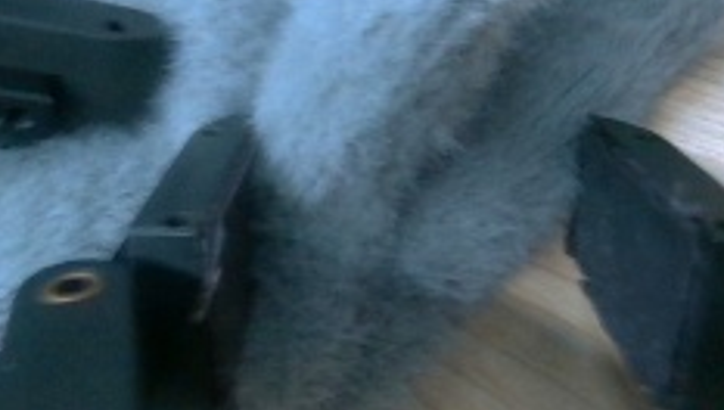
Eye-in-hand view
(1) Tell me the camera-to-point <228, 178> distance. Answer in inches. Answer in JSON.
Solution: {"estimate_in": 3.0}
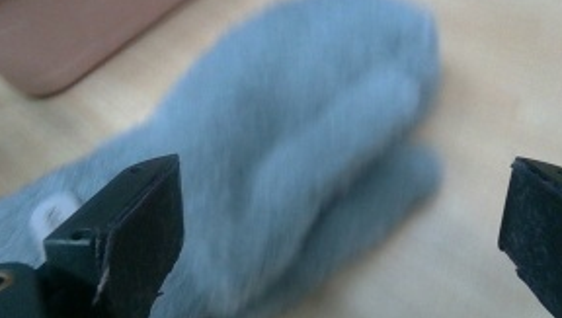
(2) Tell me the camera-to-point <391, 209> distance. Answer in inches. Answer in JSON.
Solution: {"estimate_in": 7.3}
